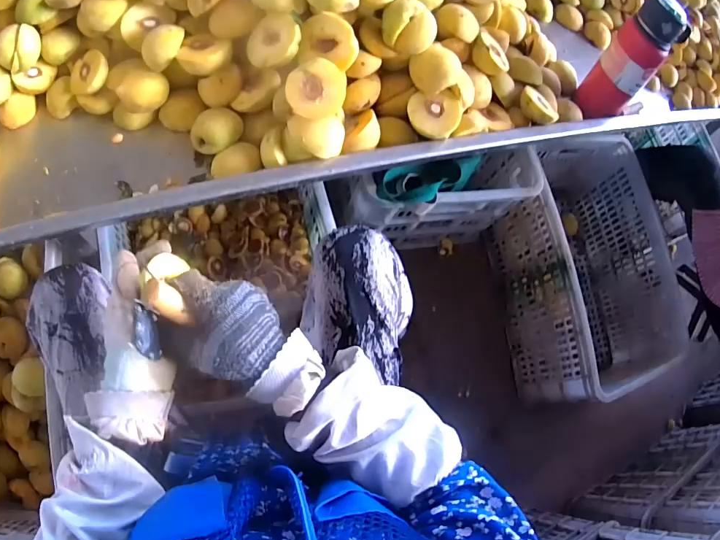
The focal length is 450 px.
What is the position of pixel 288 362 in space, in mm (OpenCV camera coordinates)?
(-54, 72, 342)

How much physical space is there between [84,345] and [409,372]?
643 mm

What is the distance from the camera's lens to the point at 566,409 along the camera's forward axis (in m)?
0.933

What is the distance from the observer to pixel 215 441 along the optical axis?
0.491 metres

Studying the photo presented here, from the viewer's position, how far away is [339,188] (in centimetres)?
84.9

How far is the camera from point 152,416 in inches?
12.55

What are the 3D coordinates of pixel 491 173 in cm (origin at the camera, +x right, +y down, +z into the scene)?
(28.6, -19.6, 91.4)

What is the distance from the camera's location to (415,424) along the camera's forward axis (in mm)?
366

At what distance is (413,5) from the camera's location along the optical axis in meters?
0.438

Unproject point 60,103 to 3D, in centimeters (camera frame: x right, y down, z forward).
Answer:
(-38.4, -22.1, 46.1)

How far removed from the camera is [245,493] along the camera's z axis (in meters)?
0.295

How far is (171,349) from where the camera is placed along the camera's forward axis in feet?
1.144

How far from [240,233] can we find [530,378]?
0.671 meters

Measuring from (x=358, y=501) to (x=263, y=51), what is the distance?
0.447m

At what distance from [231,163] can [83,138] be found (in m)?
0.216

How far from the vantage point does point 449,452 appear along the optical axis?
0.354 metres

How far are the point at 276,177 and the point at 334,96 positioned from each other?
0.354 ft
